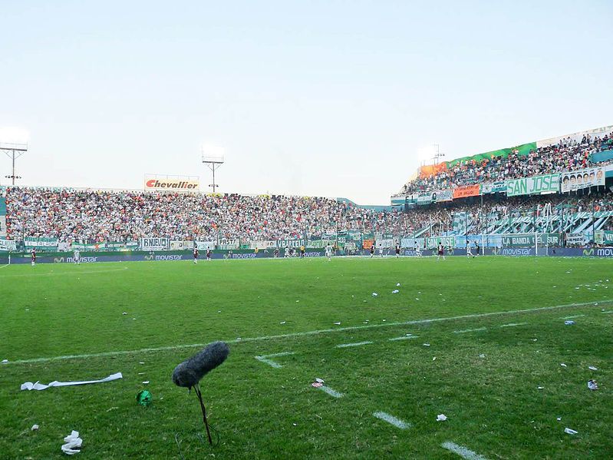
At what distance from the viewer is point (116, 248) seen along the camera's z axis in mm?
51406

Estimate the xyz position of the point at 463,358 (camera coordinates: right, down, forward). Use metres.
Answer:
(2.23, 1.82, 6.61)

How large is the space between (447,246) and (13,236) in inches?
1933

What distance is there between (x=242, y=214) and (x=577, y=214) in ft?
137

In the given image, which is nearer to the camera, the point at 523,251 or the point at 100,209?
the point at 523,251

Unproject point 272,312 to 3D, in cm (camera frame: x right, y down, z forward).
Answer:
(-81, 197, 1121)

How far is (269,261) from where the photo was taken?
44.5m

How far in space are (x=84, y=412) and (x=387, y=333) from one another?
5.20 m

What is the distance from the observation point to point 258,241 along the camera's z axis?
5972cm

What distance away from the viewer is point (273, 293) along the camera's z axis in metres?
15.3

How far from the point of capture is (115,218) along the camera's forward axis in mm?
58219

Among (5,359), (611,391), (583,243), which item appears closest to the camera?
(611,391)

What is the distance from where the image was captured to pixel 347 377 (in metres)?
5.73

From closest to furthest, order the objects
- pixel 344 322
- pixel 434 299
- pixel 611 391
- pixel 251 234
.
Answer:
pixel 611 391 < pixel 344 322 < pixel 434 299 < pixel 251 234

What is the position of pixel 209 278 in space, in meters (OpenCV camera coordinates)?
(-4.75, 2.35, 22.70)

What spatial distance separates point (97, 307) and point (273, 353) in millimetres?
7321

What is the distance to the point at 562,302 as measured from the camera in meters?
11.9

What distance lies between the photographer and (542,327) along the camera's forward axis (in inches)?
344

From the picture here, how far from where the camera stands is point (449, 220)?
6338 centimetres

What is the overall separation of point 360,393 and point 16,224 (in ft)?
188

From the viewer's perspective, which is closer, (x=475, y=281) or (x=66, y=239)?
(x=475, y=281)

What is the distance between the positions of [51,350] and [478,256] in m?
43.8

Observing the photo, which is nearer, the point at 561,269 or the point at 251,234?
the point at 561,269
